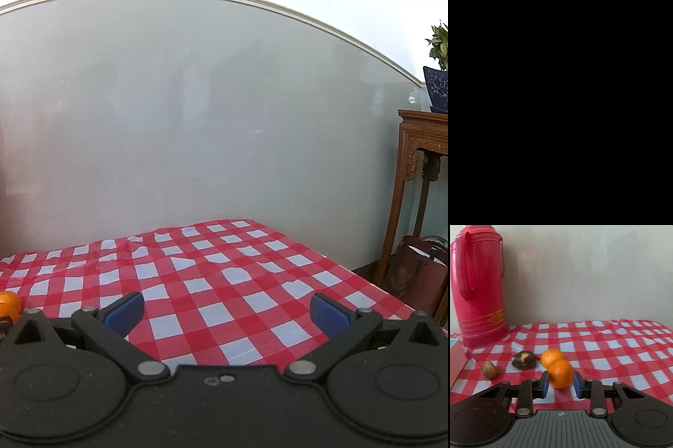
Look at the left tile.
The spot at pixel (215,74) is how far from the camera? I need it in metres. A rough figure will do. 0.47 m
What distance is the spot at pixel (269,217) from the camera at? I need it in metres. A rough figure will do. 0.62 m
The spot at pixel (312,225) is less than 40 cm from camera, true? No
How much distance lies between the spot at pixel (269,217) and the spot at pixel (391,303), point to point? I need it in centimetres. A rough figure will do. 39 cm
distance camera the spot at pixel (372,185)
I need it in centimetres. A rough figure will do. 76 cm
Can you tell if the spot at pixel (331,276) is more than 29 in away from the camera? No
